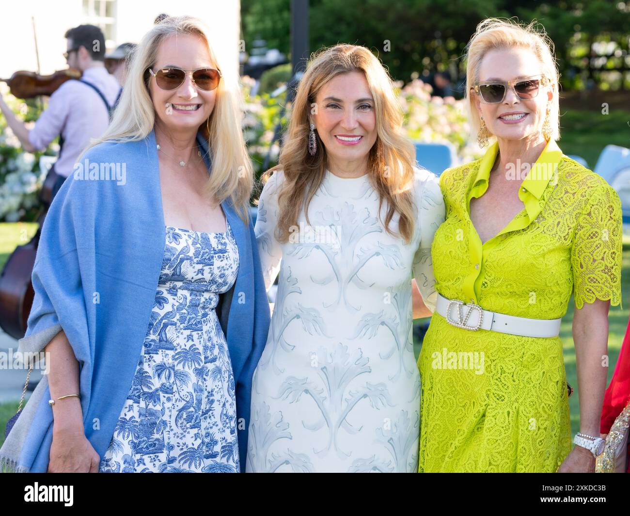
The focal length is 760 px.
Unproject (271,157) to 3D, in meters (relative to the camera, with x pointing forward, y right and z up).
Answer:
(8.12, -0.46, 1.06)

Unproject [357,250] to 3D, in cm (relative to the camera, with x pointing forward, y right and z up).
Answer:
(280, 16, 3)

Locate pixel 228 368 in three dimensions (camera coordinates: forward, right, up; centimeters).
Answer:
(280, -32, -41)

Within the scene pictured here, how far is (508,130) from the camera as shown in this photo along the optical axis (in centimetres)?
275

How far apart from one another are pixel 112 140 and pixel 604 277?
1761 millimetres

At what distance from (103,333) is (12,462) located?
1.69 ft

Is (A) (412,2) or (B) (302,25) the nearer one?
(B) (302,25)

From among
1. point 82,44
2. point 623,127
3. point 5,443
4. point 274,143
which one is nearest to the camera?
point 5,443

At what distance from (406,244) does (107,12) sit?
8.62m

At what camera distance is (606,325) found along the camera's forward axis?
2.63 metres

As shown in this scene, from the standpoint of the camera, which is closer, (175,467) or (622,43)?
(175,467)

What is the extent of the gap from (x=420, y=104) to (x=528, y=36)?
21.8ft

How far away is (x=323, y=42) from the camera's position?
24.1m

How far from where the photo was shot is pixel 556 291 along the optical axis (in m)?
2.65

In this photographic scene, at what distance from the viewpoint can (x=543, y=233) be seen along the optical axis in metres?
2.63

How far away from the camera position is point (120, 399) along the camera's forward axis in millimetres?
2518

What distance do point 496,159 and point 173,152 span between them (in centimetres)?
123

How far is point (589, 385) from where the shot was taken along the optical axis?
2.63 m

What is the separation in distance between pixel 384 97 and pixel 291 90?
296cm

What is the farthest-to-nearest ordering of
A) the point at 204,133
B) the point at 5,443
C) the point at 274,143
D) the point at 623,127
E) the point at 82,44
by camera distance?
the point at 623,127, the point at 274,143, the point at 82,44, the point at 204,133, the point at 5,443

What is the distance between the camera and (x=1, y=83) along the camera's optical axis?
10867 mm

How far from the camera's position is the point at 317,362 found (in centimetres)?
276

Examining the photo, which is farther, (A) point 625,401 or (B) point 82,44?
(B) point 82,44
